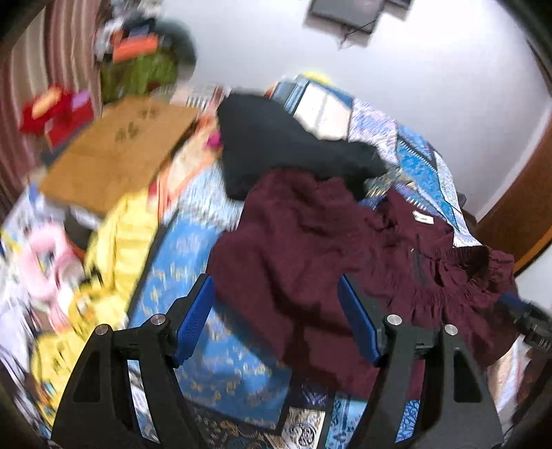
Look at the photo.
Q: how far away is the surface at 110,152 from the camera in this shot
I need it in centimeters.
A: 38.3 centimeters
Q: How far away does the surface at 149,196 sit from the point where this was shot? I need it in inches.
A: 9.6 inches
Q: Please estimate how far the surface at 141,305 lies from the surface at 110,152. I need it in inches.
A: 16.7 inches
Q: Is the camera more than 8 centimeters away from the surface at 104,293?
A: yes
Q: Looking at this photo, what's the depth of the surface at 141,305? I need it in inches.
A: 7.1 inches
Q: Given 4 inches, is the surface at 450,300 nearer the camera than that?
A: no
